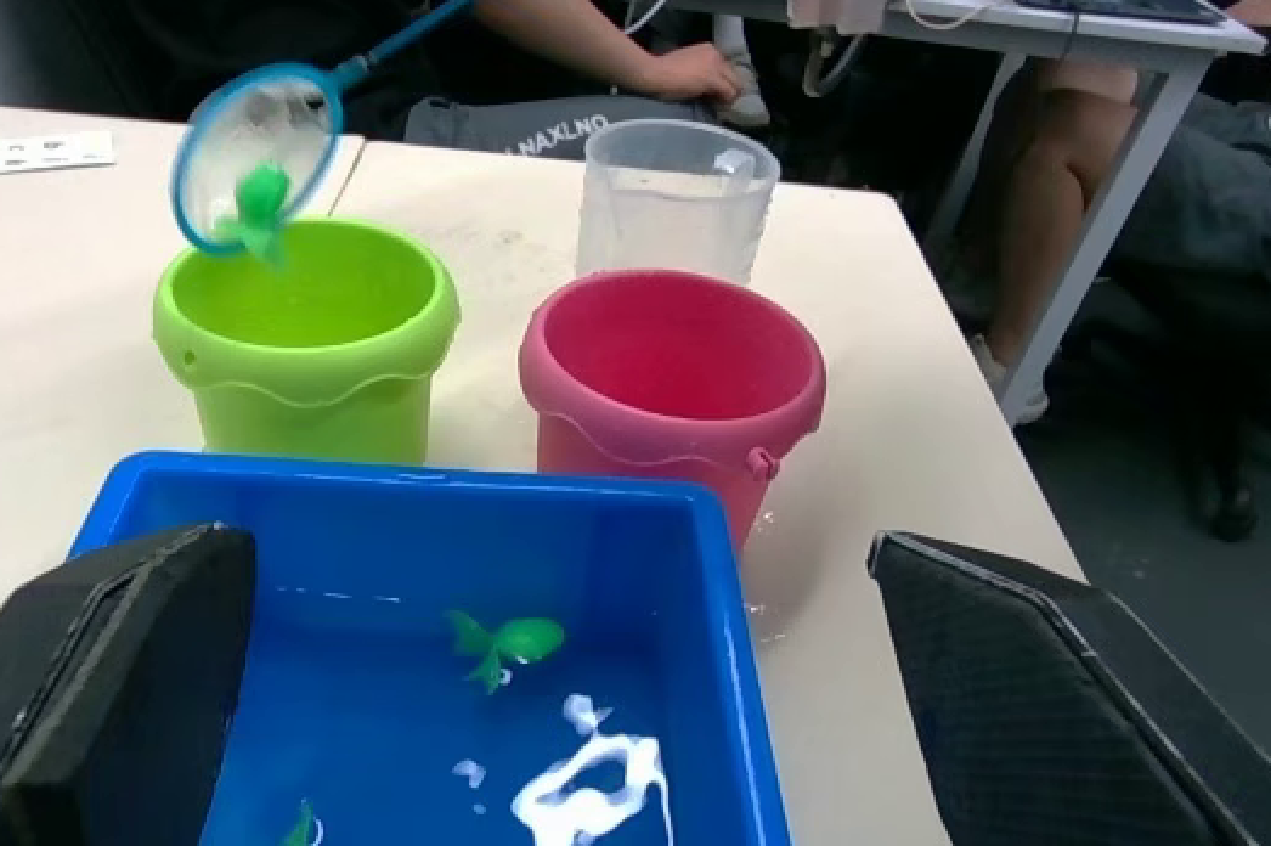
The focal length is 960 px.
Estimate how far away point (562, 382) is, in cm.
31.8
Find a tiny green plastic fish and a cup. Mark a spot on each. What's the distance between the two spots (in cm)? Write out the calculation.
Tiny green plastic fish: pixel (523, 640), depth ≈ 31.6 cm
Cup: pixel (652, 220), depth ≈ 40.8 cm
Offset across the image ≈ 17.5 cm
Depth offset = 40.8 − 31.6 = 9.2 cm
Distance = √(offset across the image² + depth offset²) = √(17.5² + 9.2²) = 19.8 cm
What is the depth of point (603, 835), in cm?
27.5
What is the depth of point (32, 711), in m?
0.059
